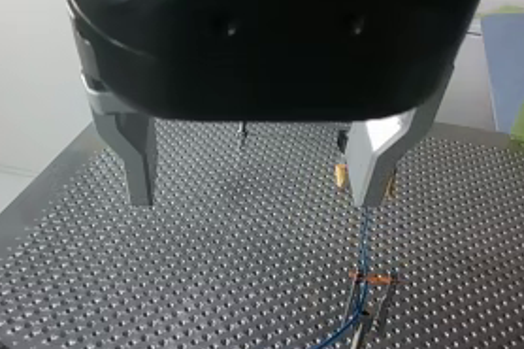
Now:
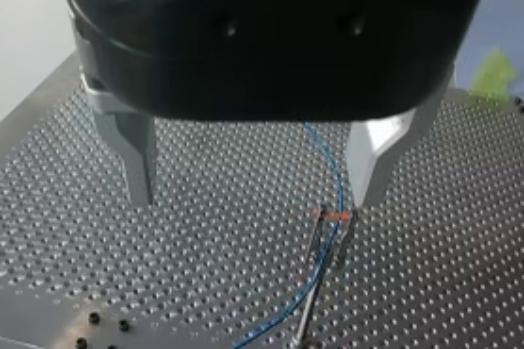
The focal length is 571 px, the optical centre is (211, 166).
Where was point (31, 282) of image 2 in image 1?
[64, 341]
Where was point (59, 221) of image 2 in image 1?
[93, 277]
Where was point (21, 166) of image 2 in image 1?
[57, 221]
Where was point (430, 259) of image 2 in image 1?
[476, 317]
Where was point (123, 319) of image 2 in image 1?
out of view
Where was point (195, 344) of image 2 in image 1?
out of view
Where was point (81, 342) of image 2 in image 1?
out of view
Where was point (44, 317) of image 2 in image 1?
out of view
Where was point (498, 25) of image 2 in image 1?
out of view
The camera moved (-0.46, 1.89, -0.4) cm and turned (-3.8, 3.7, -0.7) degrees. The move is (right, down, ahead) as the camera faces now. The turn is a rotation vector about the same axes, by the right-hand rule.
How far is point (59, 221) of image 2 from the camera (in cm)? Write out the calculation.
Same point in image 1: (93, 277)
Lens distortion: small
Without the rotation = (93, 277) rotated by (3.8, -3.7, 0.7) degrees = (54, 238)
Parallax in y = 238 - 221 = 17 px
Pixels from centre = 238 - 166 = 72 px
Depth = (focal length * move down - pixels from centre * move ahead) / parallax = (571 * 1.89 - 72 * (-0.4)) / 17 = (1079.19 - (-28.8)) / 17 = 1107.99 / 17 = 65.2 cm
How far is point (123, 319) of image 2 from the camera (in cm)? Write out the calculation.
Same point in image 1: out of view, so can't triangulate
Estimated depth: about 55.5 cm
